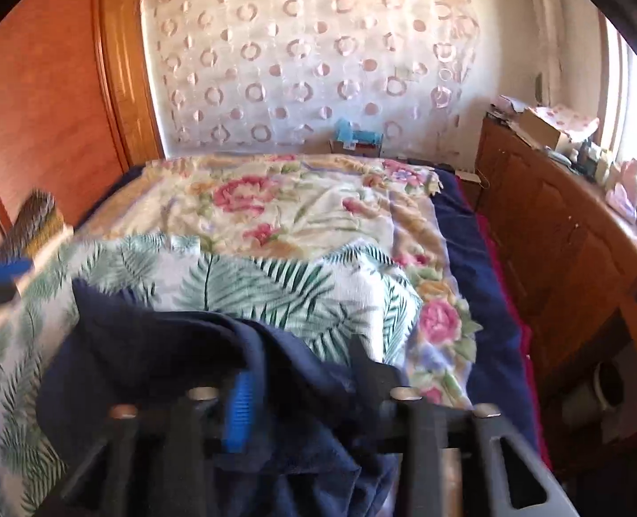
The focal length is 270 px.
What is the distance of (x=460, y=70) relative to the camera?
129.4 cm

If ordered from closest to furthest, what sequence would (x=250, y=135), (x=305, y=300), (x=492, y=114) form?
1. (x=305, y=300)
2. (x=492, y=114)
3. (x=250, y=135)

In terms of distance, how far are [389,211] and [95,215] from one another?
1.095 meters

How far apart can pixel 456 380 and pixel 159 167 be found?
1429 mm

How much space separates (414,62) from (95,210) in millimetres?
1889

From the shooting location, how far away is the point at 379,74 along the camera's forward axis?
4.751ft

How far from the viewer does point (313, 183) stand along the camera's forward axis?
3.251ft

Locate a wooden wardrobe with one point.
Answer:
(39, 102)

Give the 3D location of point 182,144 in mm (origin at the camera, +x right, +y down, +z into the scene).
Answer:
(-1068, -932, 1885)

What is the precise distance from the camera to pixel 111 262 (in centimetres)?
27.9

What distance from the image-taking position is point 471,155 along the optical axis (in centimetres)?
165.3

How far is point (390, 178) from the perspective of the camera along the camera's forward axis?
1029 millimetres

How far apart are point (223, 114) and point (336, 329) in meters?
1.994

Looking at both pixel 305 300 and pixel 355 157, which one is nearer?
pixel 305 300

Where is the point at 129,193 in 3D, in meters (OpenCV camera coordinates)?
(-0.782, -0.286, 0.941)

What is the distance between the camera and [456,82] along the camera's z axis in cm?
135.4

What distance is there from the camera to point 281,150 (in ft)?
6.161

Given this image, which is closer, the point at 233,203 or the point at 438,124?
the point at 233,203

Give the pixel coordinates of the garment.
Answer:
(164, 347)
